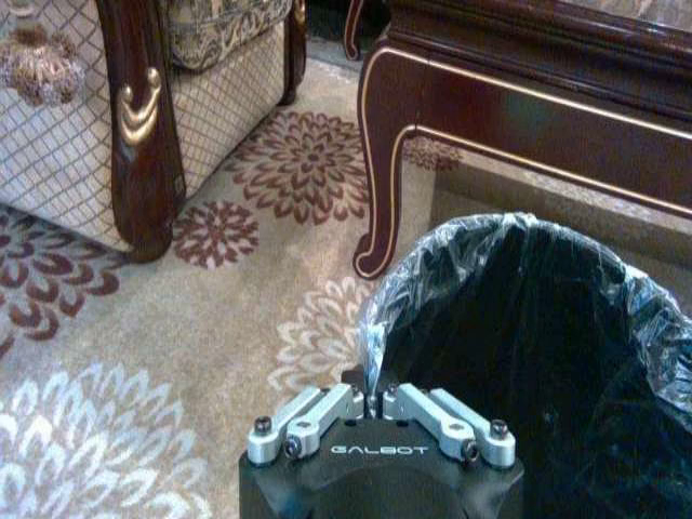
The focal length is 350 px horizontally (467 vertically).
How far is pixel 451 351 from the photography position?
24.3 cm

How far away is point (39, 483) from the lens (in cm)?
51.7

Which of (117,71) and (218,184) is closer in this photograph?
(117,71)

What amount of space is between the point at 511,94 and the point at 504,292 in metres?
0.472

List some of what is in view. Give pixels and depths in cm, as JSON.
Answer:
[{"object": "black trash bin", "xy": [540, 347], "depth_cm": 24.5}, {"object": "dark glossy table", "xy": [519, 97], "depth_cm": 60.9}, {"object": "curved table leg", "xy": [380, 174], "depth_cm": 74.0}]

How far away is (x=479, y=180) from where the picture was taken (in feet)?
4.181

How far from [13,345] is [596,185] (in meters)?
1.094

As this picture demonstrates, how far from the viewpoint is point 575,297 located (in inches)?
9.14

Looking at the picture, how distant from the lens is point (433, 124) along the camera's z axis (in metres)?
0.667

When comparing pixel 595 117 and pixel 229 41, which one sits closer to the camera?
pixel 595 117

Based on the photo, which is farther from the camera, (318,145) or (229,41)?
(318,145)

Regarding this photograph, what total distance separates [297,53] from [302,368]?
1007mm

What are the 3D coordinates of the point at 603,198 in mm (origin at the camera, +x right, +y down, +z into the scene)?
(949, -173, 1310)

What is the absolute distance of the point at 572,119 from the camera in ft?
1.977

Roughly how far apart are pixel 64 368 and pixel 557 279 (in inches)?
30.80

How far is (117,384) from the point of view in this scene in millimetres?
627

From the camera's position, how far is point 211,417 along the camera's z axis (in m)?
0.615

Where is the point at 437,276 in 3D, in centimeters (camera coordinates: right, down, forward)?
(5.4, 0.7, 22.0)
